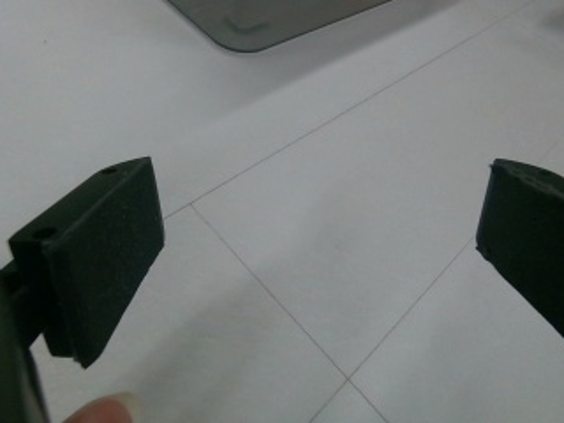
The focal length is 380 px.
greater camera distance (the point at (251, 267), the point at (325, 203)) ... the point at (325, 203)
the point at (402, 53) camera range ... 0.25 metres
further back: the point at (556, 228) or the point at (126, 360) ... the point at (126, 360)
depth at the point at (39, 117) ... 0.18 metres
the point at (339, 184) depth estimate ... 0.18 metres
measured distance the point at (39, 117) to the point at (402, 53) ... 0.22 metres
